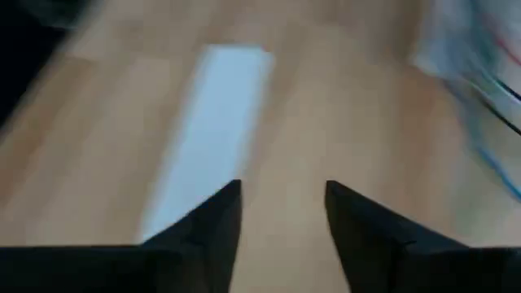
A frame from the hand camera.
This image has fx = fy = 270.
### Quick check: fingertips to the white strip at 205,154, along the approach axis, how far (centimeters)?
roughly 8.8 centimeters

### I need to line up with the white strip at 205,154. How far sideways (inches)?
left: 2.0 inches

